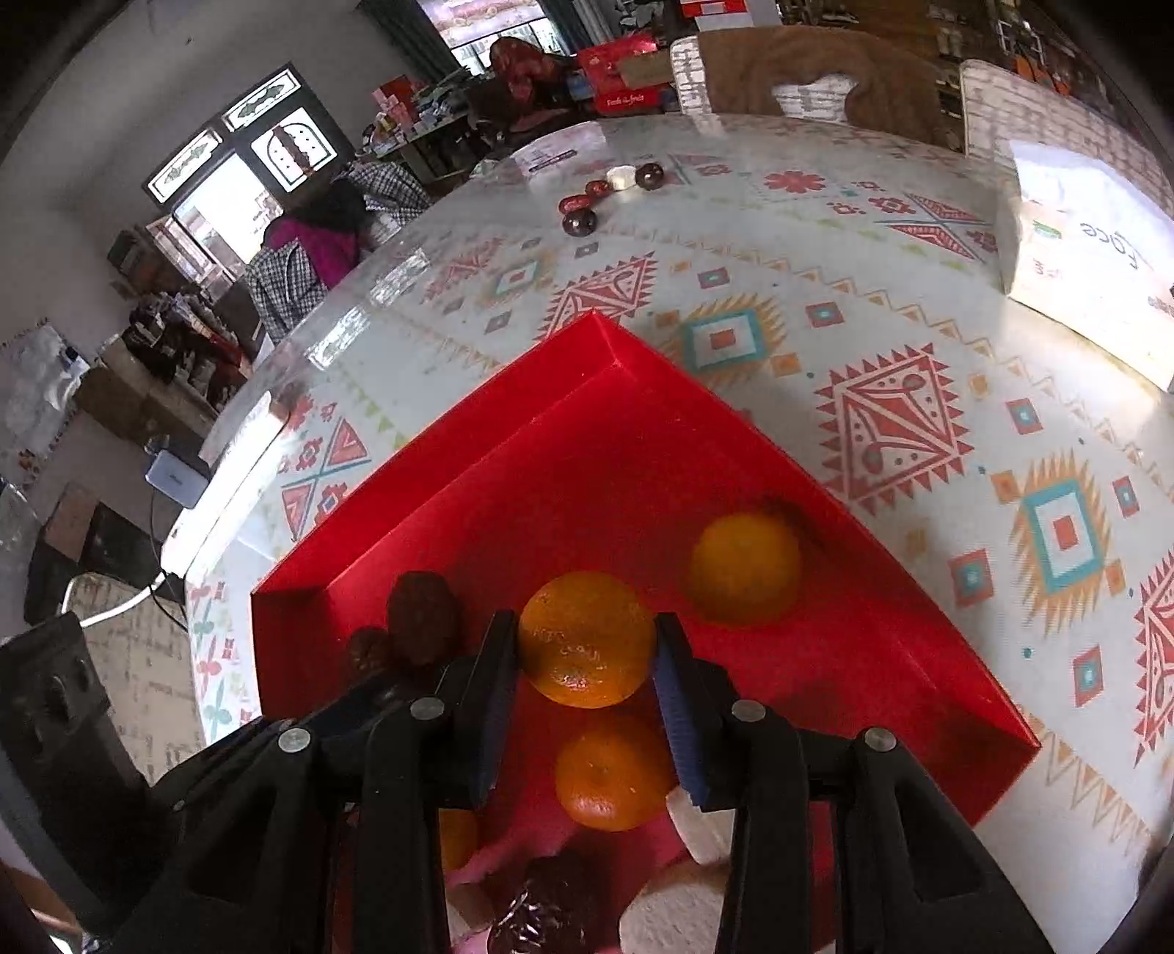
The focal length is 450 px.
Let's figure out how wide the orange located at 588,638 is. I need it in cm. Answer in a sentence.

Side to side, the width of the orange located at 588,638 is about 3 cm.

Give an estimate of the distance between the red box located at 513,448 and the orange located at 588,638. I need it in cm. Answer in a sentence.

The estimated distance from the orange located at 588,638 to the red box located at 513,448 is 13 cm.

Which one is deeper in the image, the red box located at 513,448 or the orange located at 588,638? Answer in a sentence.

Between the orange located at 588,638 and the red box located at 513,448, the more distant from the lens is the red box.

